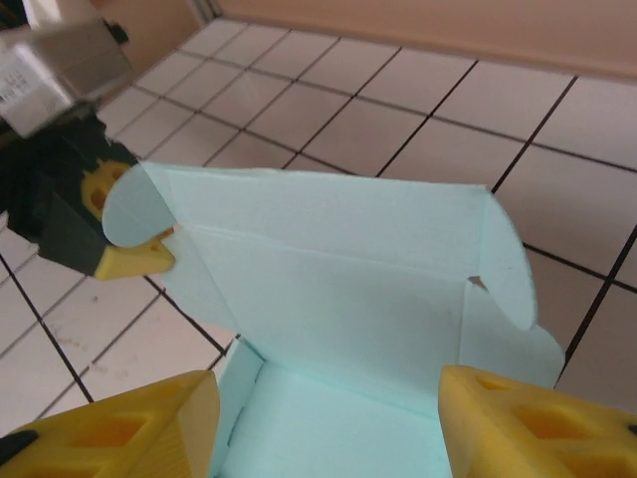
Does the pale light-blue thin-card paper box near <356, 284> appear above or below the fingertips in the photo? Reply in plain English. The pale light-blue thin-card paper box near <356, 284> appears above the fingertips in the photo.
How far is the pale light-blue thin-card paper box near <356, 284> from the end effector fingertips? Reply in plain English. The pale light-blue thin-card paper box near <356, 284> lies roughly 7.7 cm from the fingertips.
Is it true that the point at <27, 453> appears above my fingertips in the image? No.
